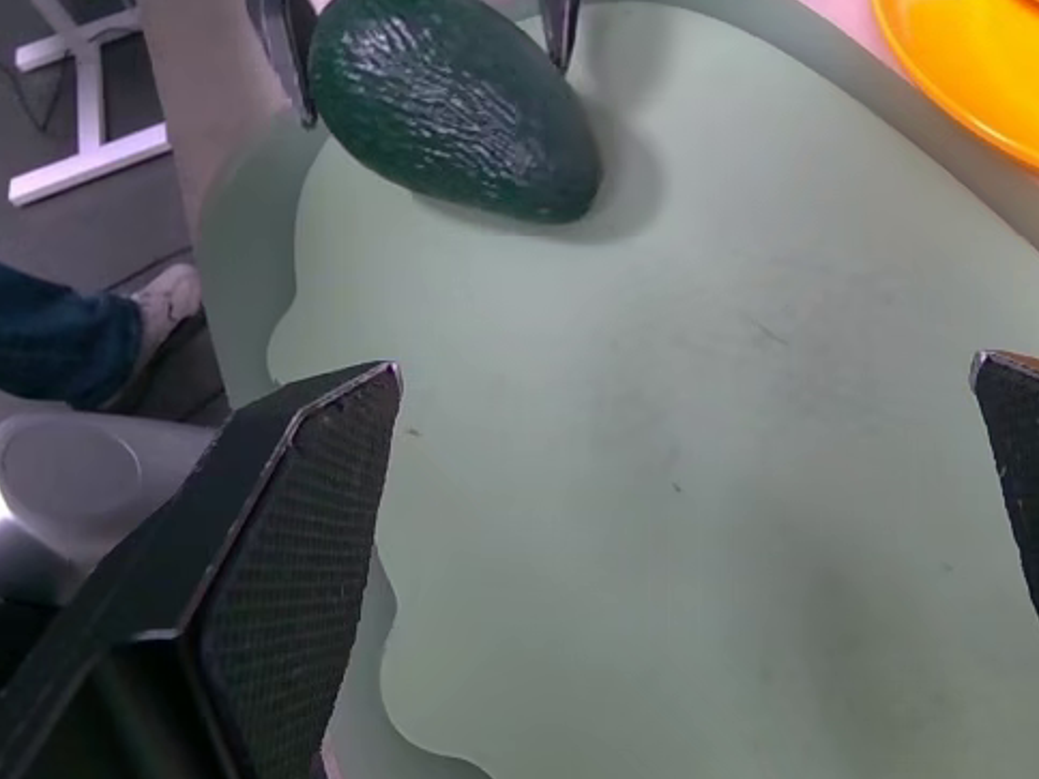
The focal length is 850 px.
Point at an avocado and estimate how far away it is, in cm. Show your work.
Location: (430, 82)
Opposite edges: (316, 29), (600, 171)
Apparent span = √((600 - 316)² + (171 - 29)²) = 318 px
Real span ≈ 8.3 cm
Depth = focal length × real span / apparent span = 850 × 8.3 / 318 = 22.2 cm
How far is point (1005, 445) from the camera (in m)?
0.09
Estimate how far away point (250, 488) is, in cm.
6.6
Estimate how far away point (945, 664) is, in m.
0.16
